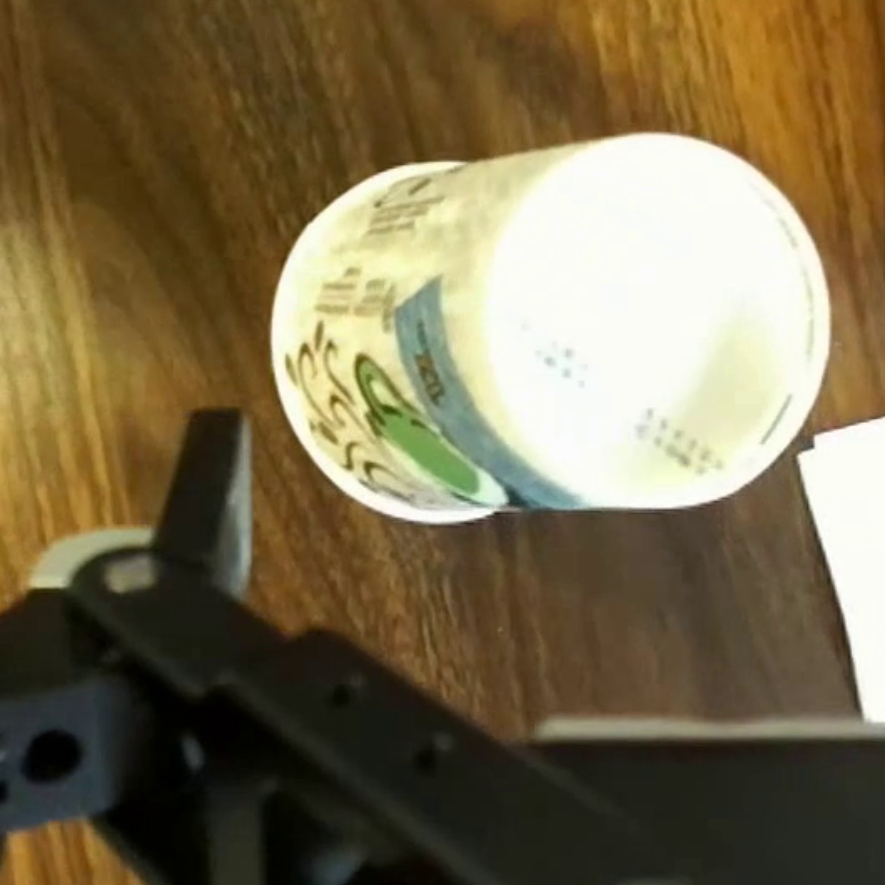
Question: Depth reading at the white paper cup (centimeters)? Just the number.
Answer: 19

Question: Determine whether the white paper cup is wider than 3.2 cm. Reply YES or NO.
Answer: YES

